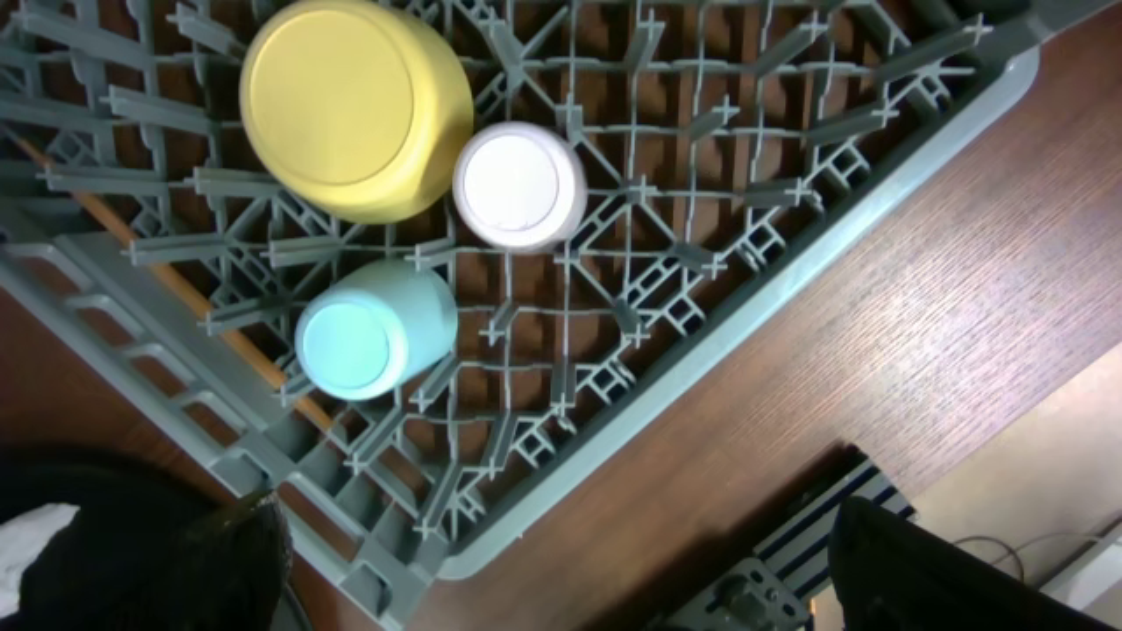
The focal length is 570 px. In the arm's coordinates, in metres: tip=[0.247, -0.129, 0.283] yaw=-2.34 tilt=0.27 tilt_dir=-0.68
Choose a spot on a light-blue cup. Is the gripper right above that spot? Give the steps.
Light-blue cup: at (376, 330)
Spot straight below the gripper: (568, 298)
Offset right in the picture ≈ -0.093 m
Offset up in the picture ≈ -0.004 m
Picture right, in the arm's axes = (cos(yaw), sin(yaw)) = (cos(-2.34), sin(-2.34)) = (-0.696, -0.718)
Picture up, in the arm's axes = (-sin(yaw), cos(yaw)) = (0.718, -0.696)
Move = offset right · picture right + offset up · picture up = -0.093 · (-0.696, -0.718) + (-0.004) · (0.718, -0.696) = (0.062, 0.070) m
Target = tip + move = (0.247, -0.129) + (0.062, 0.070) = (0.309, -0.059) m
Distance to move = √(0.062² + 0.070²) = 0.094 m
Lined up (within 0.02 m)? 0.094 ≥ 0.02, so no
